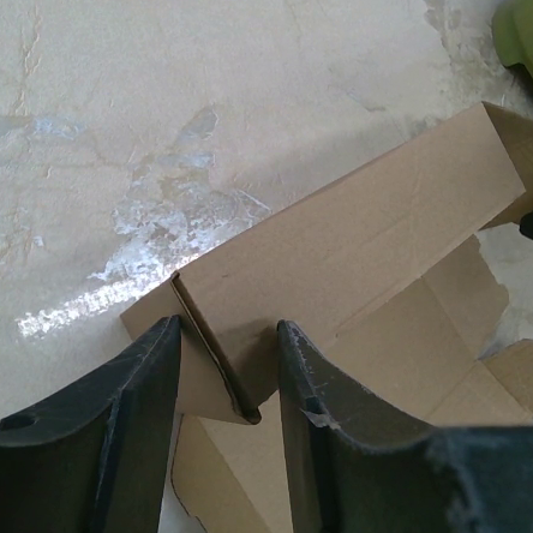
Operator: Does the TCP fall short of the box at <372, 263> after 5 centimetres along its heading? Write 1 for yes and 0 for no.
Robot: 0
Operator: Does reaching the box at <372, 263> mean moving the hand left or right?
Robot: right
